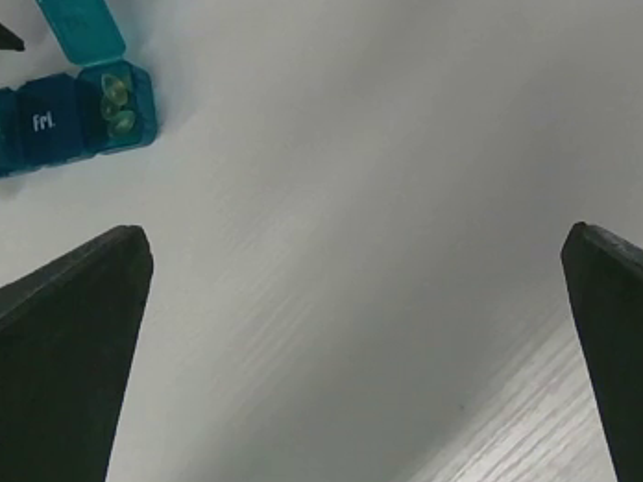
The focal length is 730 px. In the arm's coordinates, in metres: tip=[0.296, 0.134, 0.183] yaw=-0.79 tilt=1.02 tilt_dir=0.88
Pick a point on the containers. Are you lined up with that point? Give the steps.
Containers: pixel (58, 122)
Going straight down, the gripper lands at: (419, 247)
Gap right in the picture ≈ -0.159 m
Gap up in the picture ≈ 0.054 m
Picture right, in the arm's axes = (cos(yaw), sin(yaw)) = (cos(-0.79), sin(-0.79)) = (0.704, -0.710)
Picture up, in the arm's axes = (-sin(yaw), cos(yaw)) = (0.710, 0.704)
Move = gap right × picture right + gap up × picture up = -0.159 × (0.704, -0.710) + 0.054 × (0.710, 0.704) = (-0.074, 0.151) m
Target = tip + move = (0.296, 0.134) + (-0.074, 0.151) = (0.222, 0.285) m
Length of the move = √((-0.074)² + 0.151²) = 0.168 m
Lined up (within 0.02 m)? 0.168 ≥ 0.02, so no
